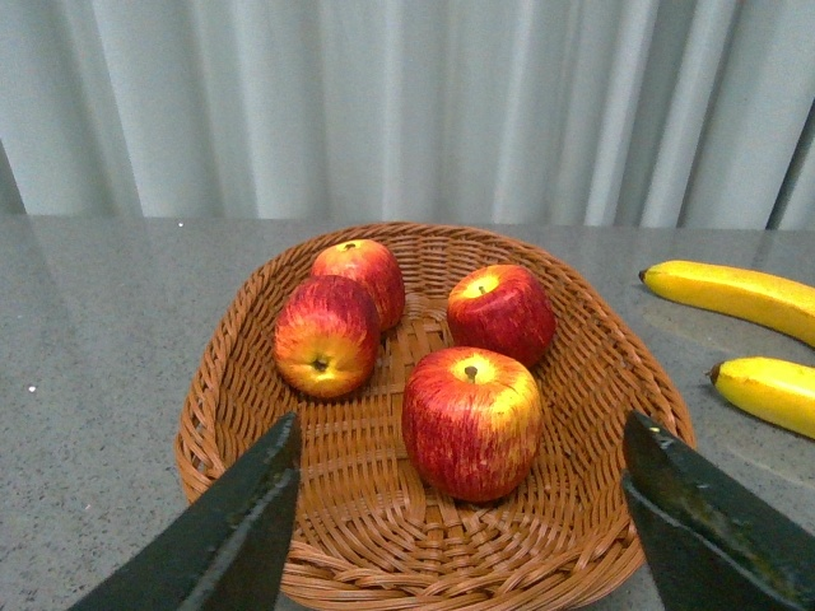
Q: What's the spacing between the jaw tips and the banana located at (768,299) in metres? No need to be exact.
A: 0.44 m
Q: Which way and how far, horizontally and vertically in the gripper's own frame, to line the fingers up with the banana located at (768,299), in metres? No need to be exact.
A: right: 0.30 m, down: 0.13 m
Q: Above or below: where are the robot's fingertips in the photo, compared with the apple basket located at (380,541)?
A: above
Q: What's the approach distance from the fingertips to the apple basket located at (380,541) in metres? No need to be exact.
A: 0.07 m
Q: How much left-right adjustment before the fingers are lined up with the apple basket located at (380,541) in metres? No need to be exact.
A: left: 0.02 m
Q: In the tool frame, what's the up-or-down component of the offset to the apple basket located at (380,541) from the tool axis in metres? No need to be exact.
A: down: 0.14 m
